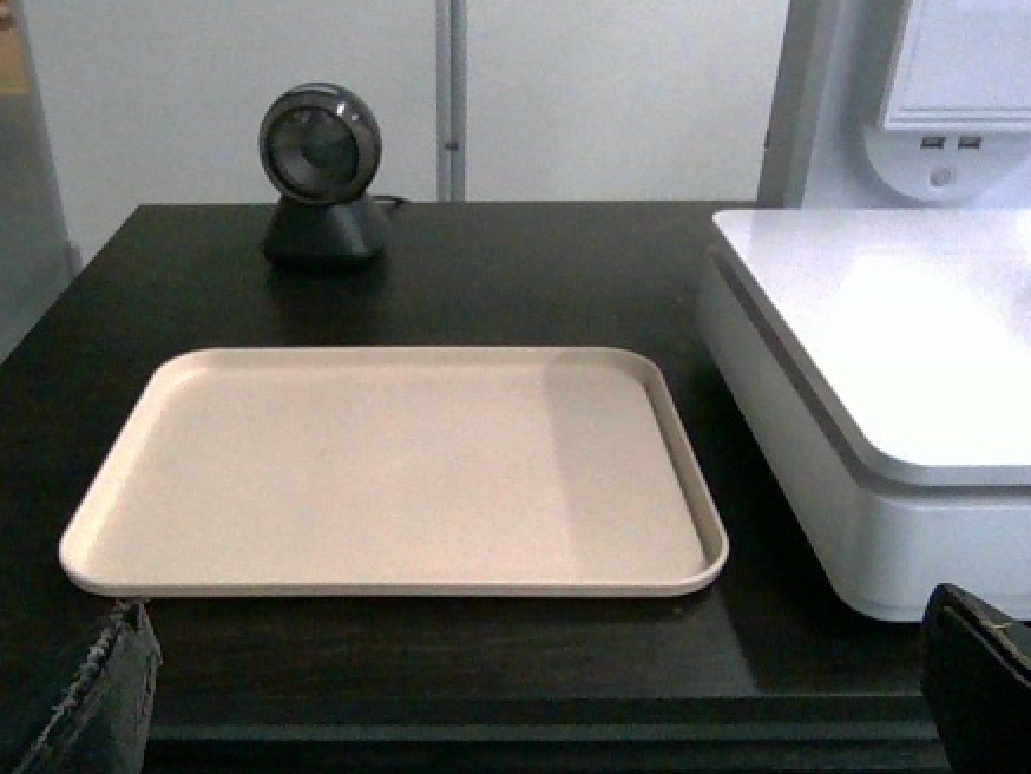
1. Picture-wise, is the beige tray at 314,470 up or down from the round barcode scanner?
Down.
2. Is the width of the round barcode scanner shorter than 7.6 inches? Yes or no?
Yes.
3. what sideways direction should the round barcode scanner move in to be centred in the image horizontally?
Right.
